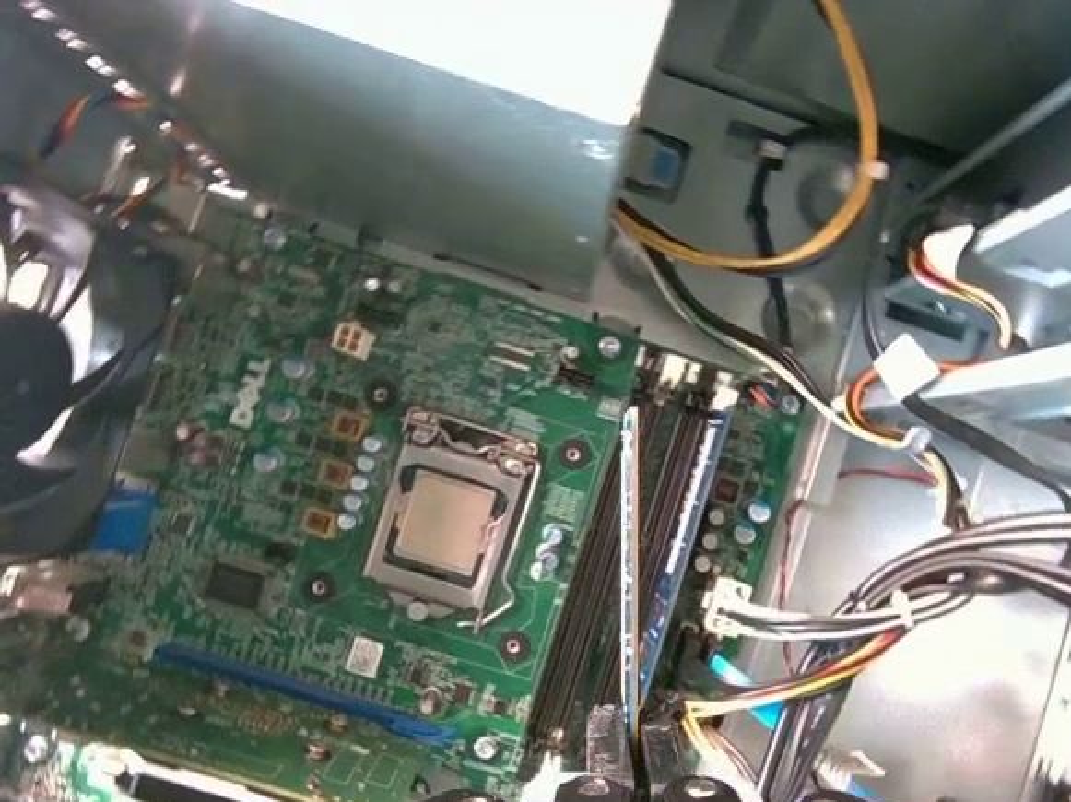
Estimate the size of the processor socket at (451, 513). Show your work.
Real size ≈ 6.8 cm
Edge pixels: (427, 604), (476, 427)
Apparent size = √((476 - 427)² + (604 - 427)²) = 184 px
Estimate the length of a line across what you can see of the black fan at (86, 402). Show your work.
Real size ≈ 9.3 cm
Edge pixels: (86, 214), (86, 541)
Apparent size = 541 - 214 = 327 px
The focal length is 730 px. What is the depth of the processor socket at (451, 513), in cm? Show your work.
Distance from the camera = focal length · real size / apparent size = 730 · 6.8 / 184 = 27.0 cm
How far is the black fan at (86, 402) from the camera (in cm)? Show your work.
Distance from the camera = focal length · real size / apparent size = 730 · 9.3 / 327 = 20.8 cm
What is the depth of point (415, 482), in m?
0.268
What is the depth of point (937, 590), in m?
0.226
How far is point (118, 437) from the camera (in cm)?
21.7
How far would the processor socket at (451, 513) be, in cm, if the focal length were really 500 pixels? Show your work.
Distance from the camera = focal length · real size / apparent size = 500 · 6.8 / 184 = 18.5 cm
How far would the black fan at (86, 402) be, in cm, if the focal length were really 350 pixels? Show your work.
Distance from the camera = focal length · real size / apparent size = 350 · 9.3 / 327 = 10.0 cm
